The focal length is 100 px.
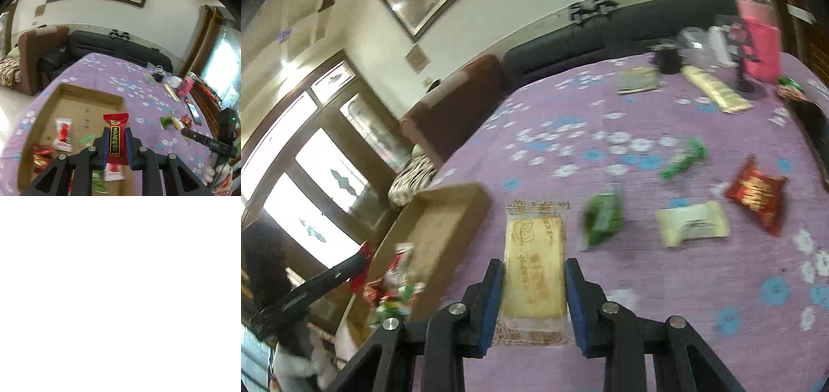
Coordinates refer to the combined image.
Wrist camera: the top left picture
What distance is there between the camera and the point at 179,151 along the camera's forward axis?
0.241 m

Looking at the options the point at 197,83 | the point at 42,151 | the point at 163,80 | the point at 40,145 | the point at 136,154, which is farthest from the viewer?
the point at 197,83

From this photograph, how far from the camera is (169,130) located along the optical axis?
11.86 inches

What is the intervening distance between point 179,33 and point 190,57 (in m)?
0.501

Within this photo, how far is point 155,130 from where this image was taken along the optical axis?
0.926ft

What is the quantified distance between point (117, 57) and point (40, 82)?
3.931ft

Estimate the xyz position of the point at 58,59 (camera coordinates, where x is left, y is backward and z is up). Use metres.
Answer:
(0.778, -0.994, 0.503)

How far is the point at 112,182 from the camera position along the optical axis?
0.442 ft

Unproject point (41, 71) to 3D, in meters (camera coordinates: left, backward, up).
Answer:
(1.021, -0.923, 0.365)

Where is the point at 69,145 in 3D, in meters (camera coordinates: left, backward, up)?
(0.098, -0.153, -0.091)

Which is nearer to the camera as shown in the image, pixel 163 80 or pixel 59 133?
pixel 59 133

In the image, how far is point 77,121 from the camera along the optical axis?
8.44 inches

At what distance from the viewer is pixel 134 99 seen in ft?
1.199

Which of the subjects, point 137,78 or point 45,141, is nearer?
point 45,141

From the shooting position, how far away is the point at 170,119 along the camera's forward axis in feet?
0.978

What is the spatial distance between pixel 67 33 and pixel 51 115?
5.679ft

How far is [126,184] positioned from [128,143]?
0.121 m

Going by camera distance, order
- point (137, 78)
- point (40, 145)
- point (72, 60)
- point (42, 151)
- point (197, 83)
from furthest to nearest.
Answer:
point (72, 60) > point (197, 83) > point (137, 78) > point (40, 145) > point (42, 151)

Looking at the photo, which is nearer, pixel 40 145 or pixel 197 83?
pixel 40 145

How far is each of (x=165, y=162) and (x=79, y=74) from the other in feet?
1.311

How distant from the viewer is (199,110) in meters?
0.506

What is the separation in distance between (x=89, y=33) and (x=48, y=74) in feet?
2.833

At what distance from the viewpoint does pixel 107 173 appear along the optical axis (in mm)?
140
